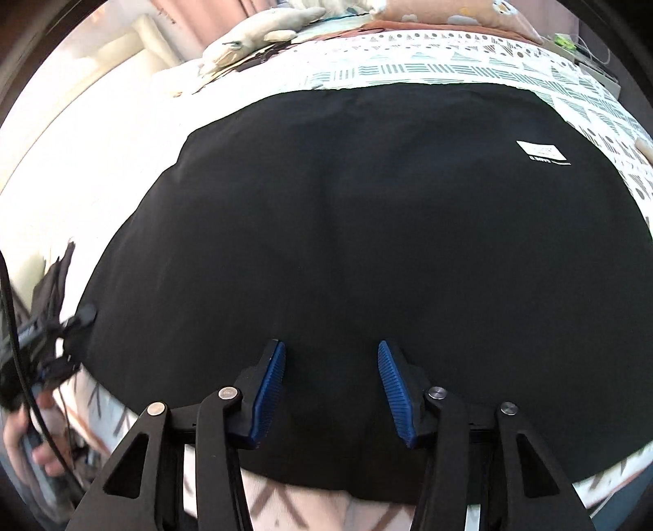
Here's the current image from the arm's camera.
(1) How much more remote from the camera is point (383, 103) than point (211, 362) in centimeters? Answer in a sentence.
Solution: Point (383, 103) is more remote from the camera than point (211, 362) by 5.2 cm.
(2) What's the range from the camera to point (369, 493) in centimeters? Answer in a sentence.
Solution: The distance from the camera to point (369, 493) comes out to 9.1 cm.
(3) What distance separates point (533, 343) from the camera in centimeters? Answer in a sentence.
Solution: From where the picture was taken, point (533, 343) is about 8.8 cm away.
